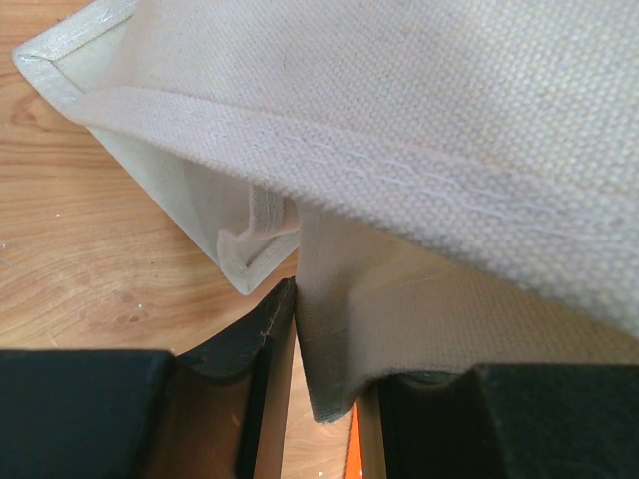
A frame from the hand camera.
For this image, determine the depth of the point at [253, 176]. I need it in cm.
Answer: 7.5
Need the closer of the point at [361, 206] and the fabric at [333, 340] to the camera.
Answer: point at [361, 206]
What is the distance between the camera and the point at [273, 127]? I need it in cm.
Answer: 7.8
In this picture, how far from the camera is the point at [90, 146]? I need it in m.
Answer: 0.180
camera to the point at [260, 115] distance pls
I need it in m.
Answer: 0.080
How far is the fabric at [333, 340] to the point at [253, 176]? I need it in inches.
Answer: 2.2
